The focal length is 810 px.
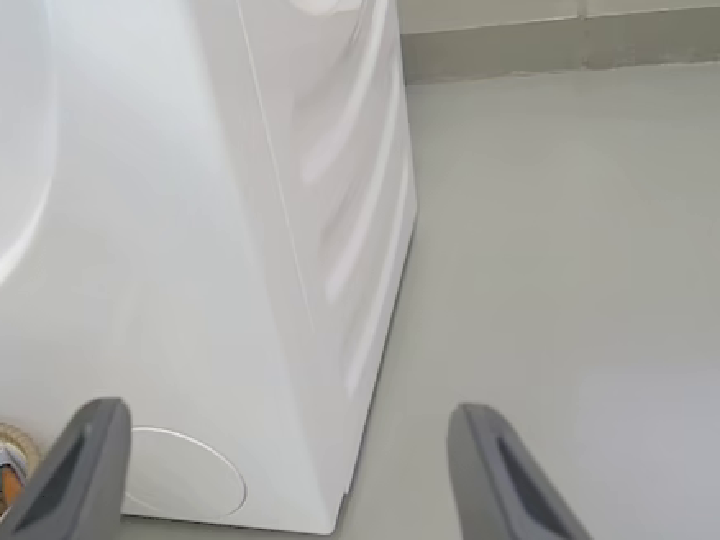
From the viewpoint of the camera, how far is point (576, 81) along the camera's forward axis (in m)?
1.088

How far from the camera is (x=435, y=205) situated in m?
0.907

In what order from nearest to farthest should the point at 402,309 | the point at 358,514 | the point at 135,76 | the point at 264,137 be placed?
the point at 135,76
the point at 264,137
the point at 358,514
the point at 402,309

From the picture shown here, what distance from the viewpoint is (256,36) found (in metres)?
0.400

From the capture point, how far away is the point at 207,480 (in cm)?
54.4

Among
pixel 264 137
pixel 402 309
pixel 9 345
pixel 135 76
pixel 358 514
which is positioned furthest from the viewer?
pixel 402 309

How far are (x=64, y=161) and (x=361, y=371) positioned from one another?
0.312 m

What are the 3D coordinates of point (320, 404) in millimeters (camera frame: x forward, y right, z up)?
(523, -26, -86)

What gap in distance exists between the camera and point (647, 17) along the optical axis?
105.0cm

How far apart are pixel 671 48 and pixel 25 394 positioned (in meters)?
0.889

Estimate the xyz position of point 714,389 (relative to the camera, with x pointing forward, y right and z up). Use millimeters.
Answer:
(651, 265, -91)

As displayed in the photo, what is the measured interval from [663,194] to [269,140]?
0.561 metres

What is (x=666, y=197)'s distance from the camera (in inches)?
33.77

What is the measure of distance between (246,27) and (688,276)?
51.4cm

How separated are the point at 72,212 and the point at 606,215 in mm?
588

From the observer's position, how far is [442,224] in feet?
2.875

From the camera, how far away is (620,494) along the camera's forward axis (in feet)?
1.923

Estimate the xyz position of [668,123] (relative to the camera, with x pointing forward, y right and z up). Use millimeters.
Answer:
(966, 341, 163)

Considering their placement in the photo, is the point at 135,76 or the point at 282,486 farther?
the point at 282,486

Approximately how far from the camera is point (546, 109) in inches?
41.04

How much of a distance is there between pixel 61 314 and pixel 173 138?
0.507ft

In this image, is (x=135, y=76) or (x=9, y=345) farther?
(x=9, y=345)
